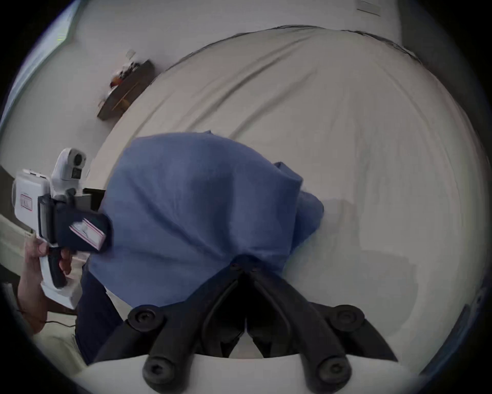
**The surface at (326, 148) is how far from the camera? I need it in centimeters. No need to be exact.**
around 12 centimeters

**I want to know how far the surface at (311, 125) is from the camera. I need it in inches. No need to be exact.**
around 5 inches

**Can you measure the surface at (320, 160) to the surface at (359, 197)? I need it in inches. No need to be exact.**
around 2 inches

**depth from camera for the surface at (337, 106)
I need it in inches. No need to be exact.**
around 5 inches

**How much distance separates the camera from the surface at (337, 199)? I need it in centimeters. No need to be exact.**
around 11 centimeters

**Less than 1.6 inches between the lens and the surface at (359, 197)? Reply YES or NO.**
NO

